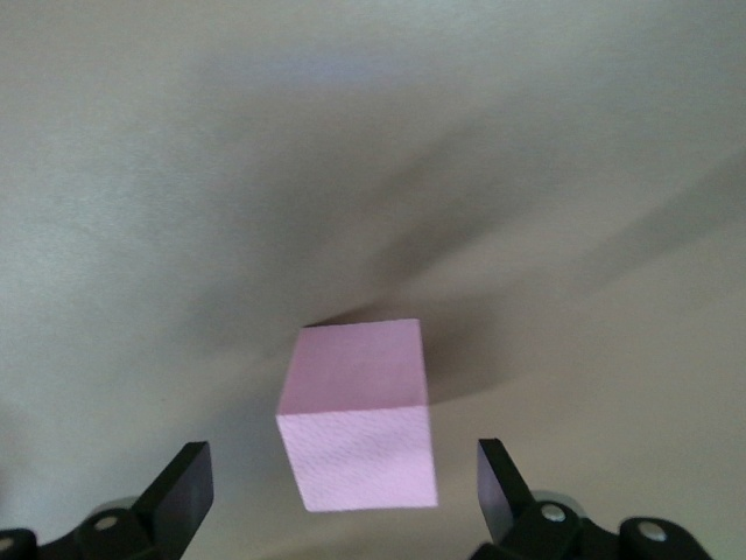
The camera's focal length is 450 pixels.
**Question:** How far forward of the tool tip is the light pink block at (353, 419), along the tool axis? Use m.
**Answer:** 0.012 metres along the approach axis.

